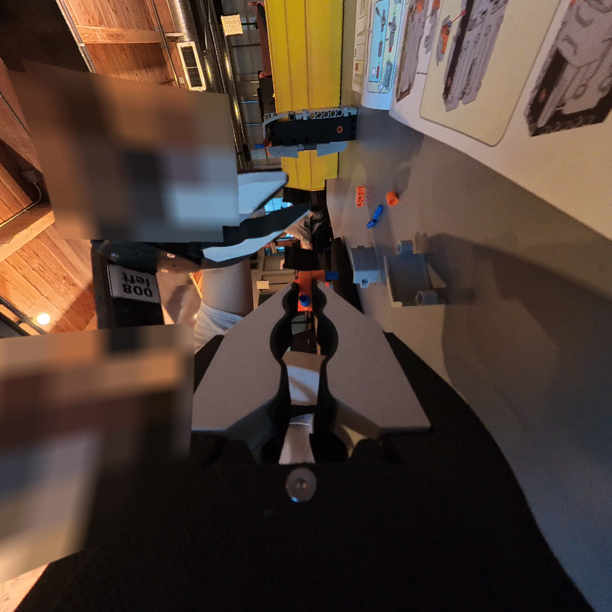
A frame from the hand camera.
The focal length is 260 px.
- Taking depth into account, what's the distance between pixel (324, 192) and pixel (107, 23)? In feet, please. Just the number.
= 13.5
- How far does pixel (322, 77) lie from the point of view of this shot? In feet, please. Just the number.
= 1.3
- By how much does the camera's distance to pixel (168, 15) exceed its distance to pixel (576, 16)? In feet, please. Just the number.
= 15.9
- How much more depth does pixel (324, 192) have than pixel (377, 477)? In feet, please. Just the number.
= 11.4
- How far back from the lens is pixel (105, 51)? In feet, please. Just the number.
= 12.0
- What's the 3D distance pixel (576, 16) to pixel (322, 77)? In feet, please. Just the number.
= 1.4
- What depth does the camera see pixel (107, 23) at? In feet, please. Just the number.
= 12.4
